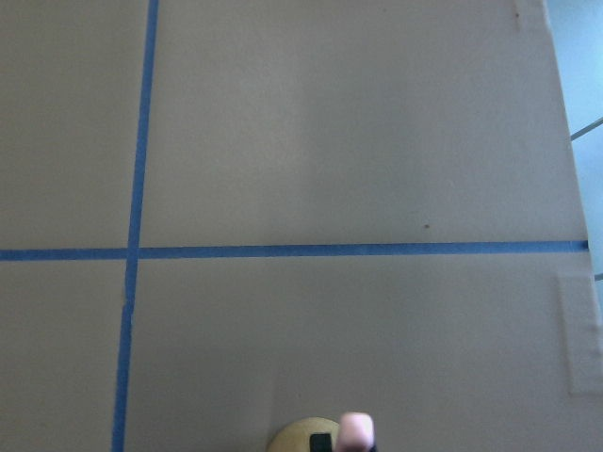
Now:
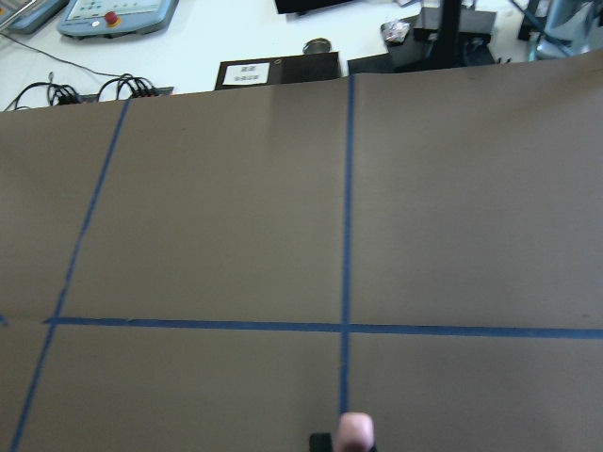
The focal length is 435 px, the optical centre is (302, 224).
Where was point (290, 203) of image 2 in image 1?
[63, 80]
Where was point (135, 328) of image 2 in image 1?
out of view
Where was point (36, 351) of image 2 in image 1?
out of view
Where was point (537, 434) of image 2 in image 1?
[360, 370]
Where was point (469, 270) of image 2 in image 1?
[299, 173]
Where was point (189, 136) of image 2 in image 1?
out of view
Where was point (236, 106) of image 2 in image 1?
out of view
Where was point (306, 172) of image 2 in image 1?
[89, 34]
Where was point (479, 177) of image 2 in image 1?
[321, 48]
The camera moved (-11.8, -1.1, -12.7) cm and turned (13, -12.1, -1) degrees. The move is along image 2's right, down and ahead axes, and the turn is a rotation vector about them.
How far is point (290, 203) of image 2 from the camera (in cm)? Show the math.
Same point in image 1: (63, 80)
Lens distortion: small
Without the rotation = (63, 80) rotated by (-13, 12.1, 1) degrees = (181, 188)
Parallax in x = 181 - 290 = -109 px
Pixels from centre = 181 - 302 = -121 px
Depth = (focal length * move right - pixels from centre * move ahead) / parallax = (435 * (-11.8) - (-121) * (-12.7)) / (-109) = (-5133 - 1536.7) / (-109) = -6669.7 / (-109) = 61.2 cm
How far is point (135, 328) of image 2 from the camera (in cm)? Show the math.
Same point in image 1: out of view, so can't triangulate
Depth ≈ 56.8 cm
